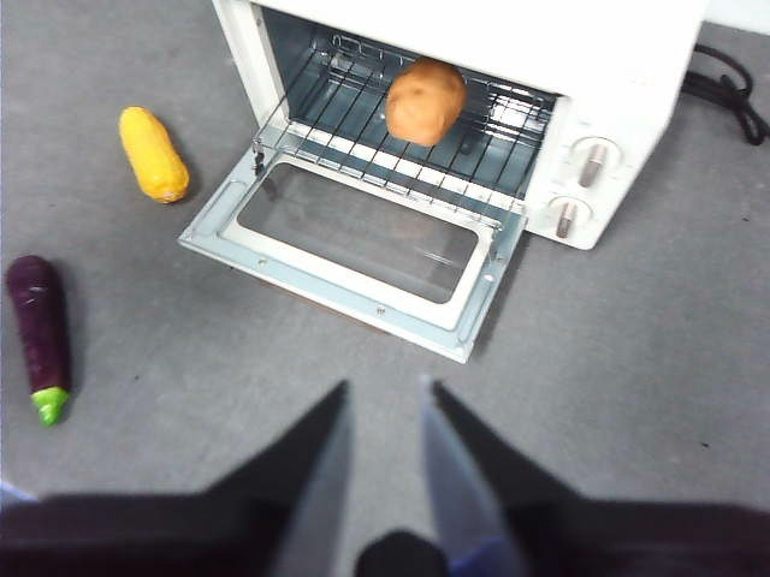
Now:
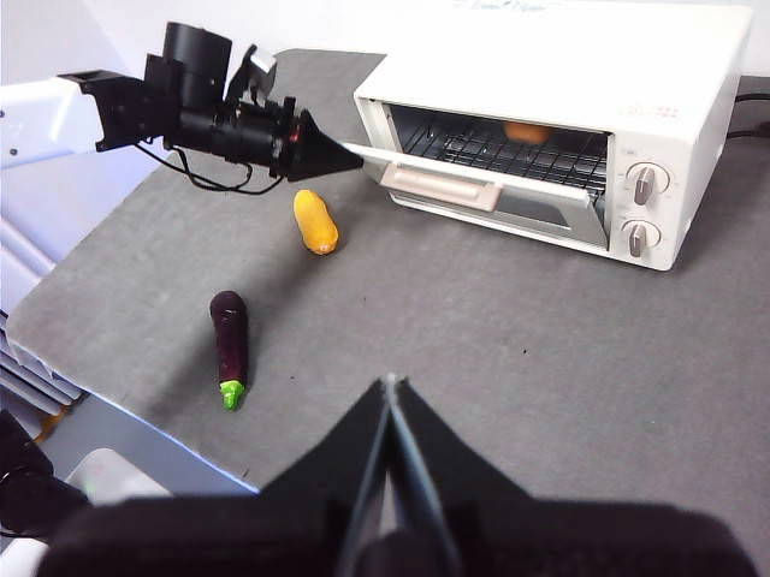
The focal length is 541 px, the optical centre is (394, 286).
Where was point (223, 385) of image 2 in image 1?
[38, 395]
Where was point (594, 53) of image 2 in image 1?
out of view
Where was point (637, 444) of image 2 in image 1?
[553, 450]
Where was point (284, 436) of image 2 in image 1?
[131, 461]
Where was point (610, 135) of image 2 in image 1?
[562, 97]
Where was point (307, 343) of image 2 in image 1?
[154, 329]
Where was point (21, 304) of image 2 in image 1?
out of view
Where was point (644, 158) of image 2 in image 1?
[599, 132]
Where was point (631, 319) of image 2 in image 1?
[545, 301]
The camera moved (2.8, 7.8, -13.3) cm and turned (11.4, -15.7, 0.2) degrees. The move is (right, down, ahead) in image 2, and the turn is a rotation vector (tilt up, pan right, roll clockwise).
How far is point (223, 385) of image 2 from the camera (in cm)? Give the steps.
In image 1: (38, 395)
Lens distortion: small
With the camera's turn undone = (38, 395) rotated by (-11.4, 15.7, -0.2) degrees = (209, 492)
Disparity in y = 492 - 385 = 107 px
Pixels from centre = 492 - 286 = 206 px
Depth = (focal length · move down - pixels from centre · move ahead) / disparity = (541 · 7.8 - 206 · (-13.3)) / 107 = (4219.8 - (-2739.8)) / 107 = 6959.6 / 107 = 65.0 cm
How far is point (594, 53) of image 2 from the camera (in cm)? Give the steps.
In image 1: out of view, so can't triangulate
Estimated depth ≈ 54.5 cm
